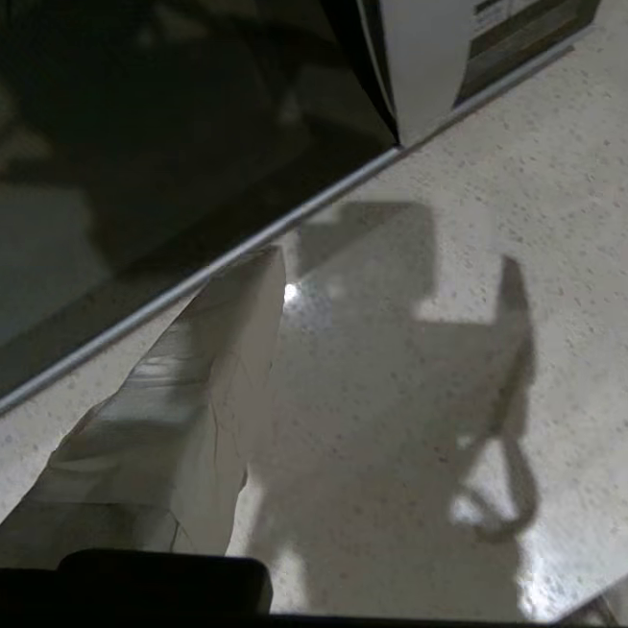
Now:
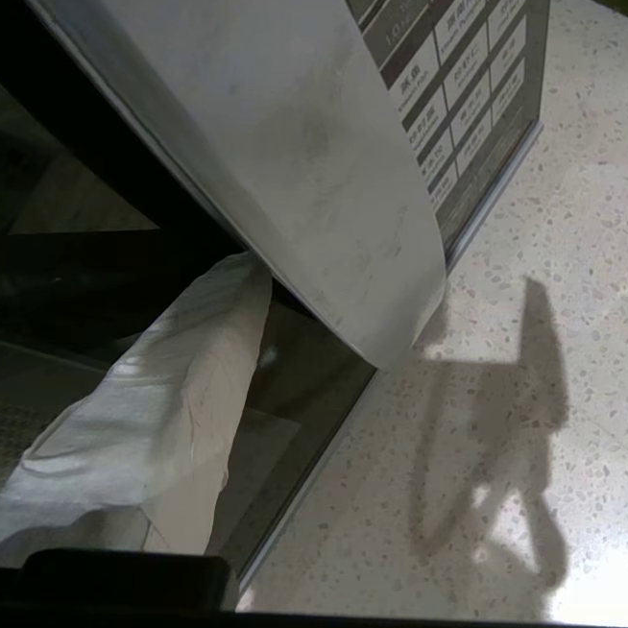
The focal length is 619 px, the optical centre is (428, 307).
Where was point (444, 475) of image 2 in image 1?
[433, 250]
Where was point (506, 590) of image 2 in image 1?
[451, 345]
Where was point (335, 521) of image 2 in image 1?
[337, 254]
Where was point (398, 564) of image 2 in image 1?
[375, 300]
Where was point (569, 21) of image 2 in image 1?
out of view
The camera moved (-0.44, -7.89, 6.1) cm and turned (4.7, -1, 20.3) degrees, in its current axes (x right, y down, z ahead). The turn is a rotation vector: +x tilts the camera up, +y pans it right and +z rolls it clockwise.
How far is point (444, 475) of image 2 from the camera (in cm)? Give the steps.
Match in image 1: (433, 250)
Lens distortion: small
With the camera's turn undone = (433, 250) rotated by (-4.7, 1, -20.3) degrees = (432, 300)
Disparity in y = 300 - 475 = -175 px
Pixels from centre = 300 - 307 = -7 px
Depth = (focal length * move down - pixels from centre * move ahead) / disparity = (619 * (-7.89) - (-7) * 6.1) / (-175) = (-4883.91 - (-42.7)) / (-175) = -4841.21 / (-175) = 27.7 cm
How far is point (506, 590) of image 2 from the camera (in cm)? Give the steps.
Match in image 1: (451, 345)
Lens distortion: small
With the camera's turn undone = (451, 345) rotated by (-4.7, 1, -20.3) degrees = (483, 383)
Disparity in y = 383 - 590 = -207 px
Pixels from centre = 383 - 307 = 76 px
Depth = (focal length * move down - pixels from centre * move ahead) / disparity = (619 * (-7.89) - 76 * 6.1) / (-207) = (-4883.91 - 463.6) / (-207) = -5347.51 / (-207) = 25.8 cm
